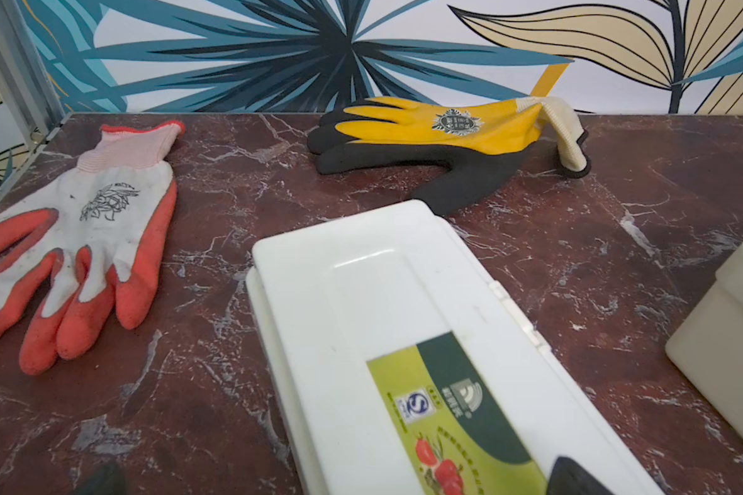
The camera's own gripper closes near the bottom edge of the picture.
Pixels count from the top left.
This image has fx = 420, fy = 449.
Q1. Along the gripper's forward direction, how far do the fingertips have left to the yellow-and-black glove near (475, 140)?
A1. Roughly 9.8 inches ahead of the tips.

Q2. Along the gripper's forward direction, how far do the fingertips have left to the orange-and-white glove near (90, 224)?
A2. Roughly 7.6 inches ahead of the tips.

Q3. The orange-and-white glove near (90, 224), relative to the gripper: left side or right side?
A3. Going by the photo, left.

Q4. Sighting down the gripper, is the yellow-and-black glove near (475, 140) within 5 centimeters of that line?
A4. no

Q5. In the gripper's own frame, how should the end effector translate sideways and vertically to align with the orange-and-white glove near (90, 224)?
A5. Go 6.4 inches left and 1.3 inches down.

